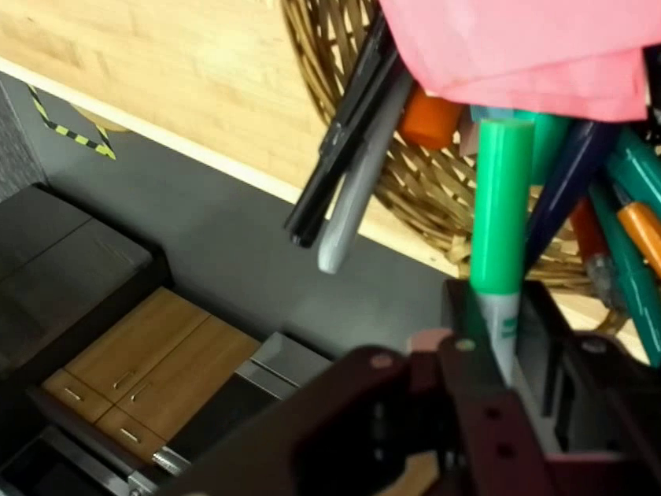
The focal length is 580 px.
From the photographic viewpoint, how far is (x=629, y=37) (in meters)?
0.110

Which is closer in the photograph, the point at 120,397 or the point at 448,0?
the point at 448,0

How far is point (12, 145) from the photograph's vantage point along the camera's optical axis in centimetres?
312.9

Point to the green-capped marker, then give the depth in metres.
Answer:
[503,209], 0.140 metres

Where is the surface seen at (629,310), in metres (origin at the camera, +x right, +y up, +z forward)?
(0.089, -0.019, 0.163)

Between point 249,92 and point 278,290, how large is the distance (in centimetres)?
211.8

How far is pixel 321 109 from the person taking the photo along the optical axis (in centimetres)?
21.6

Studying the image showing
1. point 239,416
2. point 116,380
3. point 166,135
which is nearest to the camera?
point 166,135

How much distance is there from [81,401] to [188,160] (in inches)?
43.35

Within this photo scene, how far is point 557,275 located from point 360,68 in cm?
9.4

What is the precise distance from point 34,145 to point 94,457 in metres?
1.569

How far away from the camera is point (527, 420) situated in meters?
0.091

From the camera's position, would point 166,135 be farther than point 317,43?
Yes

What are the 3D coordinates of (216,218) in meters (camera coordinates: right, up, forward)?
(-0.465, 0.121, 2.444)

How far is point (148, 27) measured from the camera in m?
0.433

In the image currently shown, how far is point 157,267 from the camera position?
2.912 meters

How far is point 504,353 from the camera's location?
0.497 feet

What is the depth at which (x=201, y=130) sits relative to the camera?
1.512 feet
